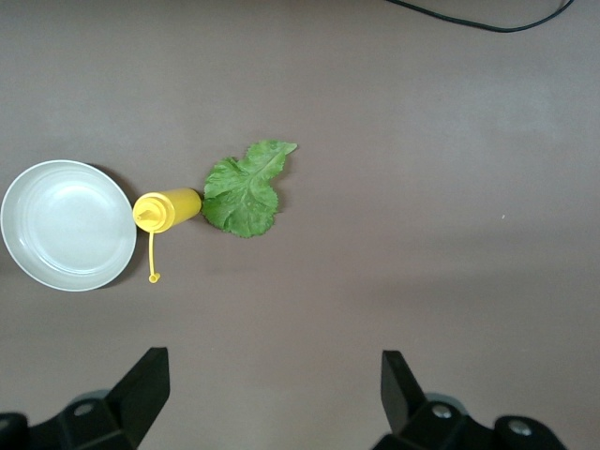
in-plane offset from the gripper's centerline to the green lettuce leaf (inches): left 3, then up 2
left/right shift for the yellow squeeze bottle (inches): left 6
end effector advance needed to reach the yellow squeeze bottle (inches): 10
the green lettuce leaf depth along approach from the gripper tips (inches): 15
